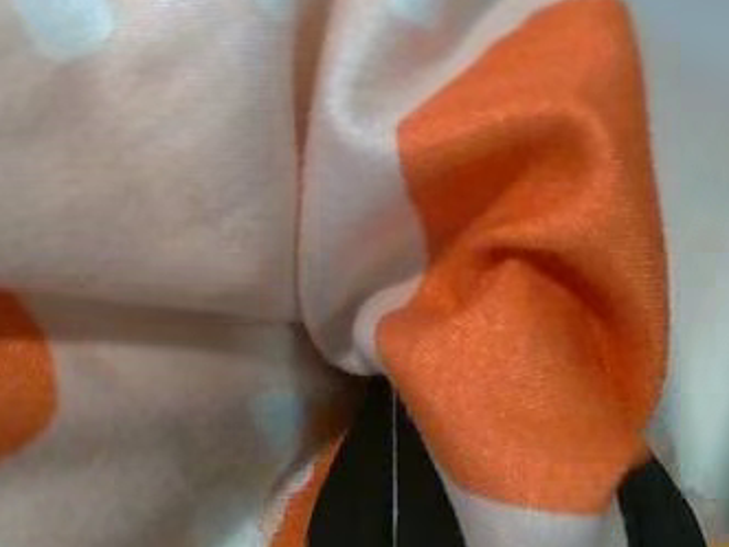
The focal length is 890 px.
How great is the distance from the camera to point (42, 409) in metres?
0.076

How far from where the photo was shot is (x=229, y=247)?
0.083 metres

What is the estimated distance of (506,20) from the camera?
8.7cm

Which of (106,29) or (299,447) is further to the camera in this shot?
(299,447)

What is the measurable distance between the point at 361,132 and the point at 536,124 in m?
0.015

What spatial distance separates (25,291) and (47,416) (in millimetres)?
11

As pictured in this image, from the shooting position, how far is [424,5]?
80 millimetres

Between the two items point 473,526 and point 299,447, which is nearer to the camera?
point 473,526

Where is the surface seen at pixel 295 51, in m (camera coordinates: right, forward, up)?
(-0.006, 0.079, 0.020)

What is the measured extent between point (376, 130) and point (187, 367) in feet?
0.097

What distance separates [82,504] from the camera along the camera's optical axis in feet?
0.264

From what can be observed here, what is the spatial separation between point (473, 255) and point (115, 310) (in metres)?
0.032

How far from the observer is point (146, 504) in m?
0.087

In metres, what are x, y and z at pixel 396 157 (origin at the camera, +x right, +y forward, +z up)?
(0.003, 0.078, 0.010)

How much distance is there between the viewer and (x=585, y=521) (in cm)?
6.8

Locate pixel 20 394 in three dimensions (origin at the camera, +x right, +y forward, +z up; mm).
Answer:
(-28, 75, -10)

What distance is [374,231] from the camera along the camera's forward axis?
8.2cm

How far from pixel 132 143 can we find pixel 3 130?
0.033ft

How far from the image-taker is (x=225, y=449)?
0.308 feet

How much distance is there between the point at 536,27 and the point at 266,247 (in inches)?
1.33
